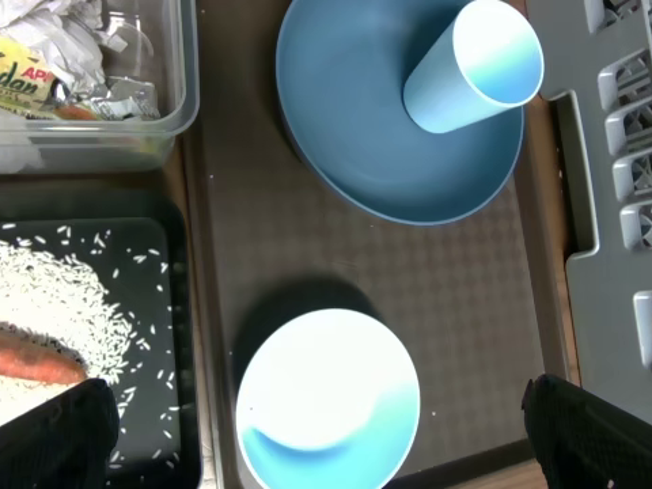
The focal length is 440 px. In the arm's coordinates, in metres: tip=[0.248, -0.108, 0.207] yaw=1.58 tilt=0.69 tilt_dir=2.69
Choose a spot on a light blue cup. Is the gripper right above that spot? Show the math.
Light blue cup: pixel (447, 90)
Where the gripper would land: (203, 341)
Gap right in the picture ≈ 0.148 m
Gap up in the picture ≈ 0.173 m
Picture right, in the arm's axes = (cos(yaw), sin(yaw)) = (cos(1.58), sin(1.58)) = (-0.009, 1.000)
Picture up, in the arm's axes = (-sin(yaw), cos(yaw)) = (-1.000, -0.009)
Move = gap right × picture right + gap up × picture up = 0.148 × (-0.009, 1.000) + 0.173 × (-1.000, -0.009) = (-0.174, 0.146) m
Goal = tip + move = (0.248, -0.108) + (-0.174, 0.146) = (0.074, 0.038) m
Distance to move = √((-0.174)² + 0.146²) = 0.227 m
Lined up (within 0.02 m)? 0.227 ≥ 0.02, so no
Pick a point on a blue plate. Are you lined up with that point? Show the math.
Blue plate: pixel (420, 177)
Where the gripper would land: (203, 341)
Gap right in the picture ≈ 0.165 m
Gap up in the picture ≈ 0.130 m
Picture right, in the arm's axes = (cos(yaw), sin(yaw)) = (cos(1.58), sin(1.58)) = (-0.009, 1.000)
Picture up, in the arm's axes = (-sin(yaw), cos(yaw)) = (-1.000, -0.009)
Move = gap right × picture right + gap up × picture up = 0.165 × (-0.009, 1.000) + 0.130 × (-1.000, -0.009) = (-0.131, 0.164) m
Goal = tip + move = (0.248, -0.108) + (-0.131, 0.164) = (0.117, 0.056) m
Distance to move = √((-0.131)² + 0.164²) = 0.210 m
Lined up (within 0.02 m)? 0.210 ≥ 0.02, so no
